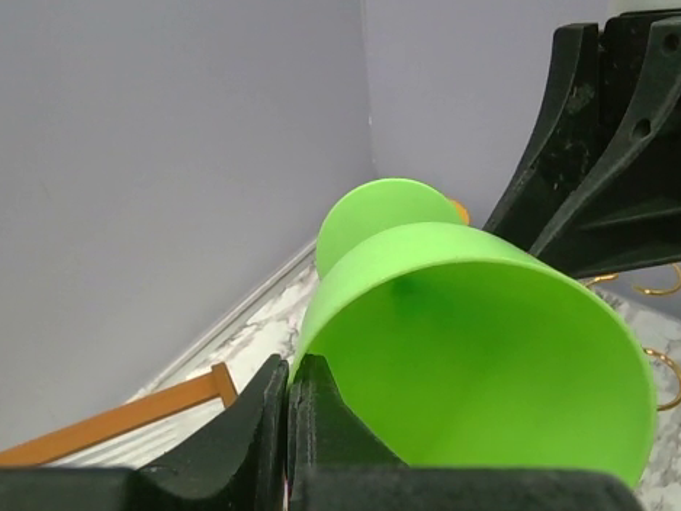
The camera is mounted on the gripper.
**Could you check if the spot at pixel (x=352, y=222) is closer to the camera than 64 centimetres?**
yes

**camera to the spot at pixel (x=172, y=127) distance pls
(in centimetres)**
The spot at pixel (x=172, y=127) sits 68.6 centimetres from the camera.

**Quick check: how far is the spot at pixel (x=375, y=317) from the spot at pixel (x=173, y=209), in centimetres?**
The distance from the spot at pixel (x=375, y=317) to the spot at pixel (x=173, y=209) is 58.4 centimetres.

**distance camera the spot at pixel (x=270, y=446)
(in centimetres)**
From where the picture was taken, the spot at pixel (x=270, y=446) is about 8.7 centimetres away.

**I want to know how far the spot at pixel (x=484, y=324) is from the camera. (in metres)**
The range from the camera to the spot at pixel (x=484, y=324) is 0.183 metres.

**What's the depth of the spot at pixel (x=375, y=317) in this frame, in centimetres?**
Looking through the camera, the spot at pixel (x=375, y=317) is about 20.1 centimetres away.

